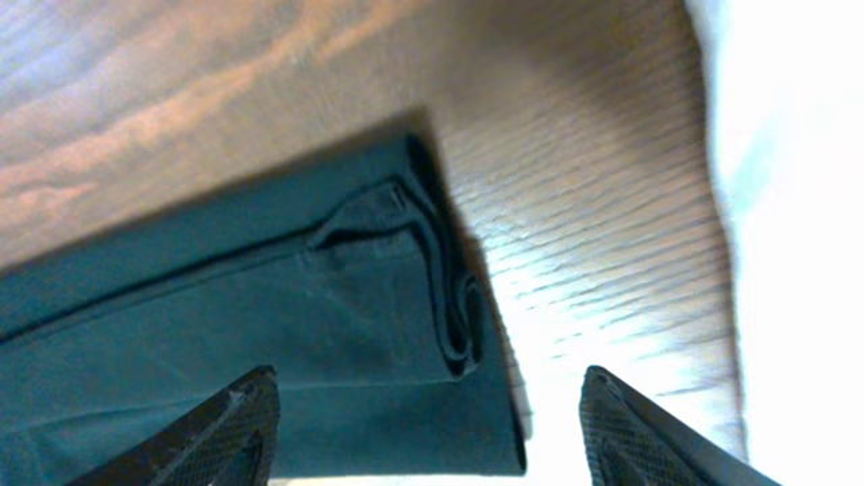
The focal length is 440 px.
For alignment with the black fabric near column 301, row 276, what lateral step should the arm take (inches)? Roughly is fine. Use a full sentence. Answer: The left/right gap between the gripper fingers and the black fabric near column 301, row 276 measures 2 in to the left.
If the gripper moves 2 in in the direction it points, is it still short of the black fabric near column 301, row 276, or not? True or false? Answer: True.
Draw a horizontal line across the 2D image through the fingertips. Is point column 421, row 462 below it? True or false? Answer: True.
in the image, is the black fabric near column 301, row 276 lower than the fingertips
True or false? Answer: False.
